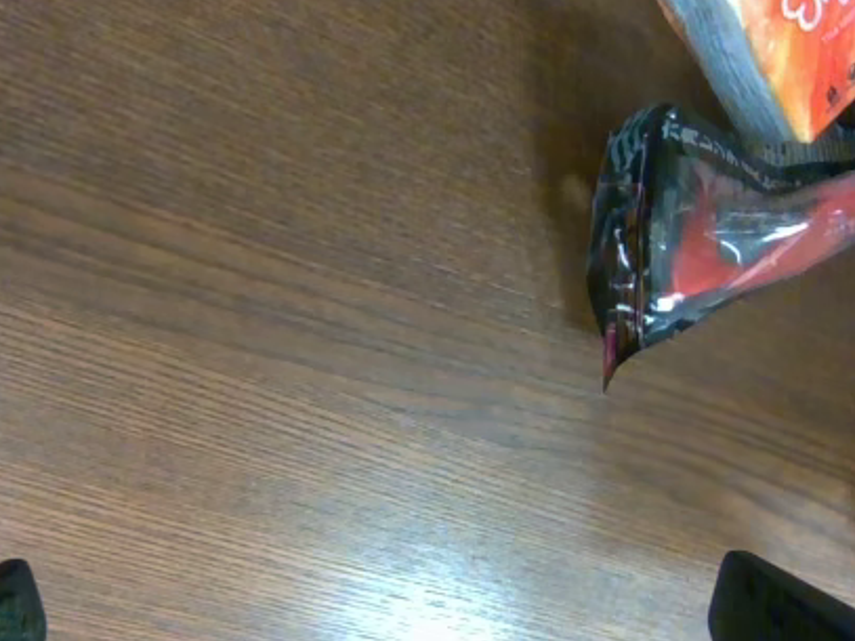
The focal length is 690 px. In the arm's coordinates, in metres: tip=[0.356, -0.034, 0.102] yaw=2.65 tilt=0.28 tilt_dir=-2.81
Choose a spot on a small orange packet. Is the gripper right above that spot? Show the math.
Small orange packet: at (793, 34)
Spot straight below the gripper: (306, 373)
Offset right in the image ≈ 0.119 m
Offset up in the image ≈ 0.092 m
Image right, in the arm's axes = (cos(yaw), sin(yaw)) = (cos(2.65), sin(2.65)) = (-0.882, 0.472)
Image up, in the arm's axes = (-sin(yaw), cos(yaw)) = (-0.472, -0.882)
Move = offset right × image right + offset up × image up = 0.119 × (-0.882, 0.472) + 0.092 × (-0.472, -0.882) = (-0.148, -0.025) m
Target = tip + move = (0.356, -0.034) + (-0.148, -0.025) = (0.208, -0.059) m
Distance to move = √((-0.148)² + (-0.025)²) = 0.150 m
Lined up (within 0.02 m)? 0.150 ≥ 0.02, so no
